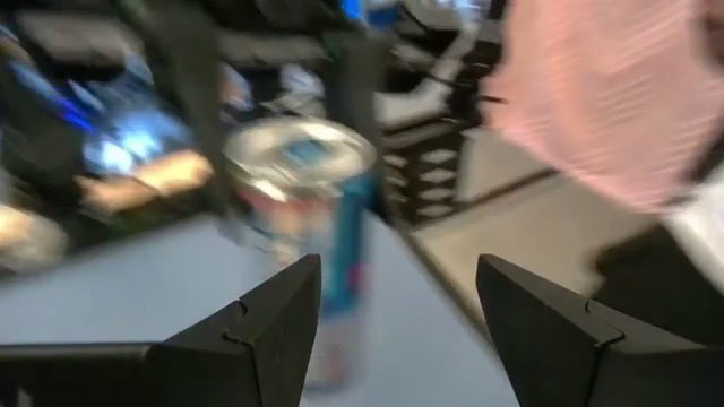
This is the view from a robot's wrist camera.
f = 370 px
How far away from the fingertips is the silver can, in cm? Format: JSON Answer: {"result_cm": 6.7}
